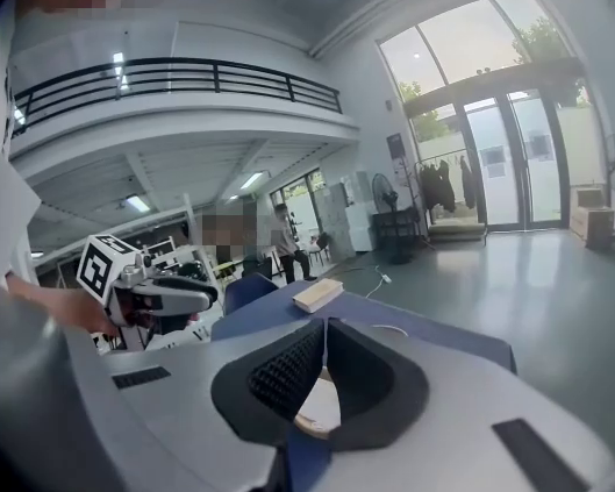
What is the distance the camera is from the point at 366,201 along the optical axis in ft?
11.207

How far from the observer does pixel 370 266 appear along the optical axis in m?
2.879

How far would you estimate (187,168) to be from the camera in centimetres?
284.7

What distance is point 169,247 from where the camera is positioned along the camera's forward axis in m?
5.228

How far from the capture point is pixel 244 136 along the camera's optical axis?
205.7cm

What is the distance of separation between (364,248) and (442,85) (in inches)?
141.47

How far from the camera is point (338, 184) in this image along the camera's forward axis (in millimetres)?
3612

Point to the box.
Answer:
(316, 406)

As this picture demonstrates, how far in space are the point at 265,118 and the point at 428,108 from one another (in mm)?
2882

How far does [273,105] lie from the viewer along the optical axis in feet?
6.582

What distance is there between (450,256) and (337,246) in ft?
8.395

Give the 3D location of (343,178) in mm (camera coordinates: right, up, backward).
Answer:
(769, 1465, -3563)

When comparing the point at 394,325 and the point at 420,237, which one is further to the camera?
the point at 420,237

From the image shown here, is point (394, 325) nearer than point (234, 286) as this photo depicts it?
Yes

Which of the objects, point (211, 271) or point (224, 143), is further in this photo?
point (224, 143)

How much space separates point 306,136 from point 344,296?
2679 mm

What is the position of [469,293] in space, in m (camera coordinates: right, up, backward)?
(1.664, -0.543, -1.372)

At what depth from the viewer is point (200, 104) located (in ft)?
4.829
